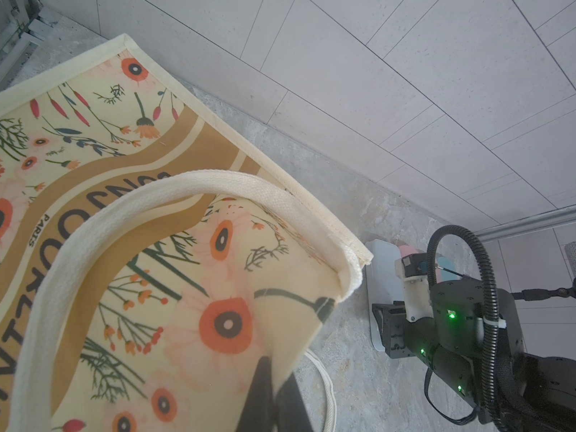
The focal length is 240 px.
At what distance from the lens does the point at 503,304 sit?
0.878 ft

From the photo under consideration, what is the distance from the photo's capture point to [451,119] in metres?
0.476

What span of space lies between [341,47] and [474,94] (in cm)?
24.4

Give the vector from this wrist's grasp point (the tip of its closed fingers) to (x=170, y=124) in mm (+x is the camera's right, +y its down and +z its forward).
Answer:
(-131, -152, 180)

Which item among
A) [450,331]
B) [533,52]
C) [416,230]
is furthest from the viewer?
[416,230]

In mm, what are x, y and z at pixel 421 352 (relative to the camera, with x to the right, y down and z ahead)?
(189, 182, 346)

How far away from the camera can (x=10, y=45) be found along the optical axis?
11.93 inches

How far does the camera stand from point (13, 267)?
17.7cm

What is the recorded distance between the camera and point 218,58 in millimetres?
396

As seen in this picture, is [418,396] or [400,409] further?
[418,396]

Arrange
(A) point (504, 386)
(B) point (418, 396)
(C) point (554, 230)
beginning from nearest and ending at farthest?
(A) point (504, 386) < (B) point (418, 396) < (C) point (554, 230)

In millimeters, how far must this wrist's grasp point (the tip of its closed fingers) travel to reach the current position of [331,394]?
359

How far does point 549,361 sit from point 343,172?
1.338 feet

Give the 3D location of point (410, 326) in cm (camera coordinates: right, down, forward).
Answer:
(18.5, 15.9, 37.3)

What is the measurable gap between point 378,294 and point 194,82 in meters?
0.502

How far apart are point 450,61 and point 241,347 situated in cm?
47.2

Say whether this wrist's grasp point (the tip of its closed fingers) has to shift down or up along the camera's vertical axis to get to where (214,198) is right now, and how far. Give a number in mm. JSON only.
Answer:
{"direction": "up", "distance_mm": 66}

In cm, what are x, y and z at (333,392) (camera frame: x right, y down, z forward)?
(7.1, 26.5, 37.8)

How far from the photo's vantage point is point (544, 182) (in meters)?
0.608

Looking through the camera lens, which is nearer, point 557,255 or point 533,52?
point 533,52

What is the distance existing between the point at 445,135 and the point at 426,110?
83 millimetres

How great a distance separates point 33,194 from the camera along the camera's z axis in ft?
0.661

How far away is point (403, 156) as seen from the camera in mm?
565

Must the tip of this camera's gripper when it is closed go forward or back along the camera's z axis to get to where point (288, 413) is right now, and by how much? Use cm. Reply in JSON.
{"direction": "back", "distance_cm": 2.8}

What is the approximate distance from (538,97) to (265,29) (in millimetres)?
459

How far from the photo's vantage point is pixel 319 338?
0.395m

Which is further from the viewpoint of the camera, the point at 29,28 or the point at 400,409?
the point at 400,409
